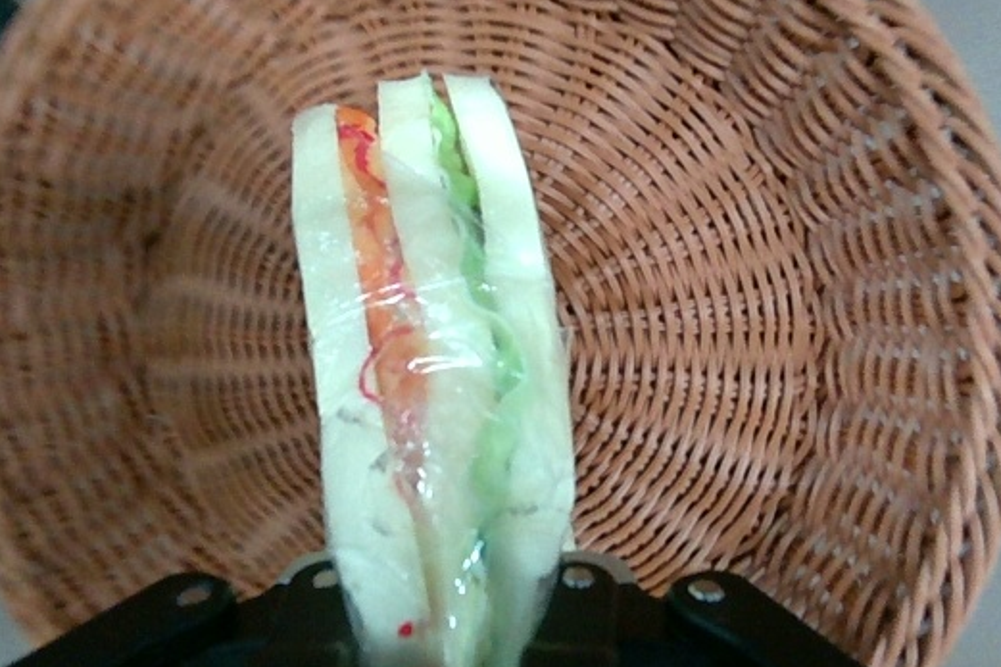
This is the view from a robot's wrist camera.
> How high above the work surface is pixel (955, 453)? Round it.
It's 0.06 m up.
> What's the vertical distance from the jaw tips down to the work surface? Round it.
The tips are 0.09 m up.
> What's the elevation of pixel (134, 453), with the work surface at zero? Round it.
Its height is 0.02 m.
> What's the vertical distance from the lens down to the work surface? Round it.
The camera is at 0.24 m.
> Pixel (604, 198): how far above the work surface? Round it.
It's 0.02 m up.
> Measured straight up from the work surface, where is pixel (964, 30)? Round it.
Its height is 0.00 m.
